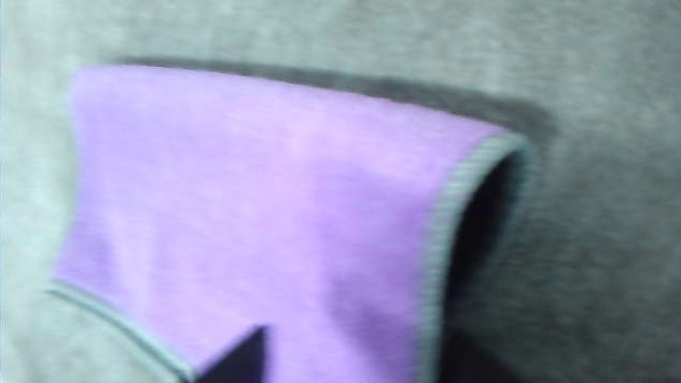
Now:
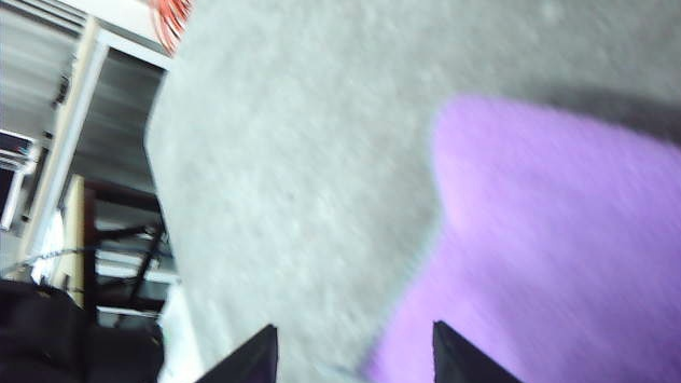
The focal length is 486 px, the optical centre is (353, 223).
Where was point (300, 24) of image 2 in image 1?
out of view
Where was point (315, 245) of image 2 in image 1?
[35, 223]
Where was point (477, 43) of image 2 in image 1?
[76, 26]
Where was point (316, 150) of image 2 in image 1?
[20, 150]
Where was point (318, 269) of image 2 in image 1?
[40, 239]
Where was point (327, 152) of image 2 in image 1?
[25, 147]
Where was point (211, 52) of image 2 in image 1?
out of view
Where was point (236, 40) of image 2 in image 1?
out of view
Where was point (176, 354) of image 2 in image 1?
out of view
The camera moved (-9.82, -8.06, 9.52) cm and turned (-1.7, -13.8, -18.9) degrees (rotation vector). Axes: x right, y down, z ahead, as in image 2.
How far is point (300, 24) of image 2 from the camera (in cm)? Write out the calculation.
Match in image 1: out of view, so can't triangulate
Estimated depth ≈ 37.2 cm
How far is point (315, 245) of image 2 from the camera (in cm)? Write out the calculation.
Match in image 1: (35, 223)
Lens distortion: small
With the camera's turn undone = (35, 223) rotated by (1.7, 13.8, 18.9) degrees = (196, 135)
Disparity in x = 196 - 315 = -119 px
Pixels from centre = 196 - 353 = -157 px
Depth = (focal length * move right - pixels from centre * move ahead) / disparity = (486 * (-9.82) - (-157) * 9.52) / (-119) = (-4772.52 - (-1494.64)) / (-119) = -3277.88 / (-119) = 27.5 cm
